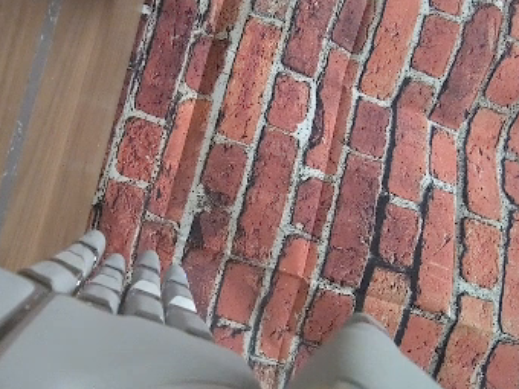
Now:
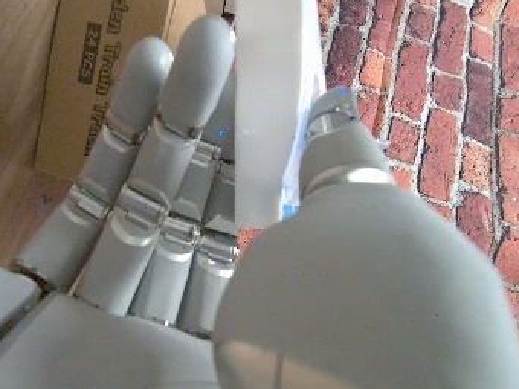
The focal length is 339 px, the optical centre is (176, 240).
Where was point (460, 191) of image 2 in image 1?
[473, 2]
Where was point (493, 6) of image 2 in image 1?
out of view
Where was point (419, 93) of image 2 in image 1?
out of view
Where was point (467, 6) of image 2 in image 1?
out of view
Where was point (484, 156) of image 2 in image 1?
out of view
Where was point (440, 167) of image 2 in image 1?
out of view
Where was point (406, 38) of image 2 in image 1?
out of view
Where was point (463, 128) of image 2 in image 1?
out of view
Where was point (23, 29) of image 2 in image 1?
out of view
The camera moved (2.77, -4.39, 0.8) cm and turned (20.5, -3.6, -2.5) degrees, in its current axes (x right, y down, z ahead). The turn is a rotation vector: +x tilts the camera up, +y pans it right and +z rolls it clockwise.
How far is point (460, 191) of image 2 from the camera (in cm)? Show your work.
Match in image 1: (473, 2)
Lens distortion: small, but non-square pixels can throw off triangulation
Estimated depth: about 58.2 cm
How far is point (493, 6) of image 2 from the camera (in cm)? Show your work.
Match in image 1: out of view, so can't triangulate
Estimated depth: about 72.8 cm
